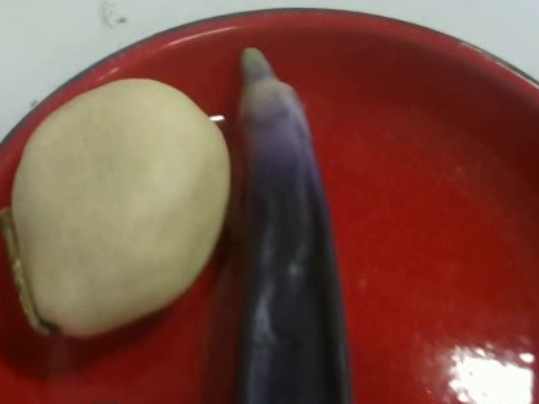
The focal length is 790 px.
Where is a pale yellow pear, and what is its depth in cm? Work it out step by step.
Location: (117, 205)
Opposite edges: (7, 245), (229, 163)
Apparent size = √((229 - 7)² + (245 - 163)²) = 237 px
Actual size ≈ 8.2 cm
Distance = focal length × actual size / apparent size = 790 × 8.2 / 237 = 27.3 cm
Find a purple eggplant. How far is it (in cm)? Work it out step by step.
Location: (291, 353)
Opposite edges: (243, 300), (340, 300)
Apparent size = 340 - 243 = 97 px
Actual size ≈ 3.1 cm
Distance = focal length × actual size / apparent size = 790 × 3.1 / 97 = 25.2 cm
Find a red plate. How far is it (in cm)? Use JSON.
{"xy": [421, 182], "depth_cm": 30.5}
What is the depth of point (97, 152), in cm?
25.6
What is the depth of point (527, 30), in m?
0.329
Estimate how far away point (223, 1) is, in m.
0.353
